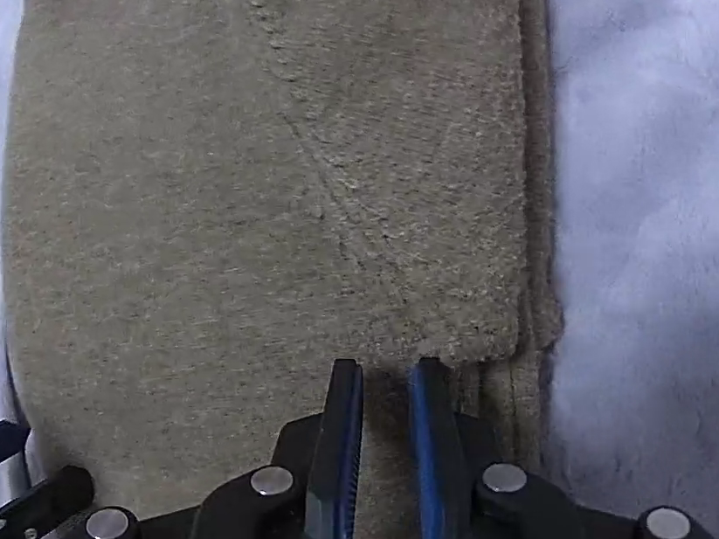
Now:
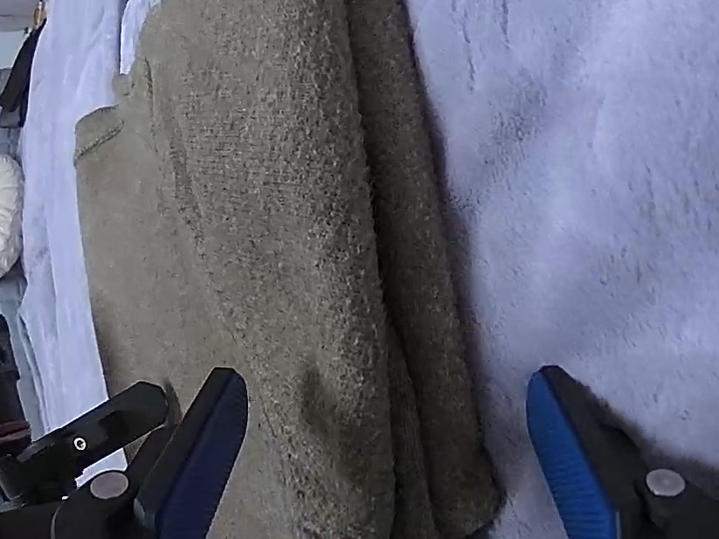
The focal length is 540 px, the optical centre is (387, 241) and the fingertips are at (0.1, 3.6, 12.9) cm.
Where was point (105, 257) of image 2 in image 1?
[63, 82]
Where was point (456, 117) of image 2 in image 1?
[573, 5]
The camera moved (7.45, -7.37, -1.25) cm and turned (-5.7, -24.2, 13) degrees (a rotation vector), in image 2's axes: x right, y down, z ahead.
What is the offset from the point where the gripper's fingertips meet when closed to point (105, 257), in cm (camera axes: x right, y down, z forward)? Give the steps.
Same point in image 1: (63, 82)
Lens distortion: too large to triangulate
Depth by eye ≈ 23.8 cm
Right of the camera ≈ -13.8 cm
Down from the camera ≈ 0.8 cm
Offset = (right, down, depth) - fingertips = (-13.8, 0.8, 23.8) - (0.1, 3.6, 12.9) = (-13.9, -2.8, 10.9) cm
Would the fingertips close on that exact spot? no
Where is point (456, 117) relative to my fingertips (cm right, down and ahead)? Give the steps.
Same point in image 1: (573, 5)
Lens distortion: large, but it has little effect on this depth
Corrected for the turn = (573, 5) rotated by (5.7, 24.2, -13) degrees = (820, -220)
Shift in x = 820 - 456 = 364 px
Pixels from centre = 820 - 387 = 433 px
Depth = (focal length · move right - pixels from centre · move ahead) / shift = (540 · 7.45 - 433 · (-1.25)) / 364 = (4023 - (-541.25)) / 364 = 4564.25 / 364 = 12.5 cm
Right of the camera = (x - centre x) · depth / focal length = (456 - 387) · 12.5 / 540 = 1.6 cm
Down from the camera = (y - centre y) · depth / focal length = (117 - 241) · 12.5 / 540 = -2.9 cm
Offset = (right, down, depth) - fingertips = (1.6, -2.9, 12.5) - (0.1, 3.6, 12.9) = (1.5, -6.5, -0.4) cm
Would the fingertips close on that exact spot? no
